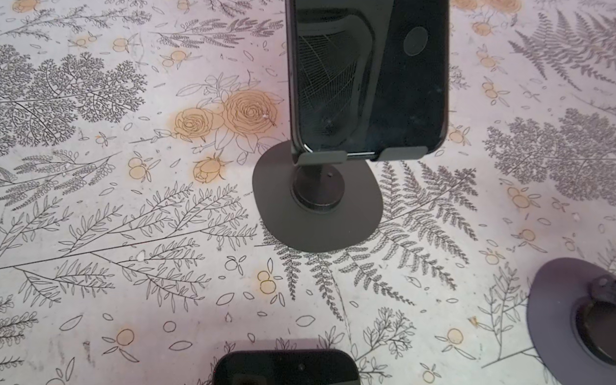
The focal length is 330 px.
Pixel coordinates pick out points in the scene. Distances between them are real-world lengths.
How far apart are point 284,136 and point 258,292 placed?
104 millimetres

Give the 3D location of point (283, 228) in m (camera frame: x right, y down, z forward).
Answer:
(-0.016, 0.021, 0.193)

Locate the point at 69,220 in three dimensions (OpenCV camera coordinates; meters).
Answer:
(-0.137, 0.015, 0.173)

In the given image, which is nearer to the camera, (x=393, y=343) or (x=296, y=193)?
(x=393, y=343)

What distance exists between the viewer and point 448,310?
0.604 ft

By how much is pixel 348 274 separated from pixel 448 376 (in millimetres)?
68

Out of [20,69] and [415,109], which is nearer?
[415,109]

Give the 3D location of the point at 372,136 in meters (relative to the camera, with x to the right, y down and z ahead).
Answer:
(0.026, -0.021, 0.146)

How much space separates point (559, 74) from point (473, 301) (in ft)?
0.711

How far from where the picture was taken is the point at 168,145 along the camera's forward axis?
210mm

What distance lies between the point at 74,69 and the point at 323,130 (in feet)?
0.677

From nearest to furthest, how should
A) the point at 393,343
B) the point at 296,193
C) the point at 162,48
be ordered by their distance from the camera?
the point at 393,343
the point at 296,193
the point at 162,48

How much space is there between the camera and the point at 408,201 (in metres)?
0.217

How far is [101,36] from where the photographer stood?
0.251m

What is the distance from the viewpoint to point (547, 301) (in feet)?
0.645

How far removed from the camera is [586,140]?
0.885 feet

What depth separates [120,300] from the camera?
0.156 metres

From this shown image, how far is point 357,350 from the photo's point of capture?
16.5 centimetres

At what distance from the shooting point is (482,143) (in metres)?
0.253

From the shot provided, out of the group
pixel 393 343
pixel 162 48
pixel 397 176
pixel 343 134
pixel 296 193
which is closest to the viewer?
pixel 343 134

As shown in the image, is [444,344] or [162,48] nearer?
[444,344]

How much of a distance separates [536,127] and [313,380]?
0.782 feet

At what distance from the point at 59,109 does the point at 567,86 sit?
0.385m
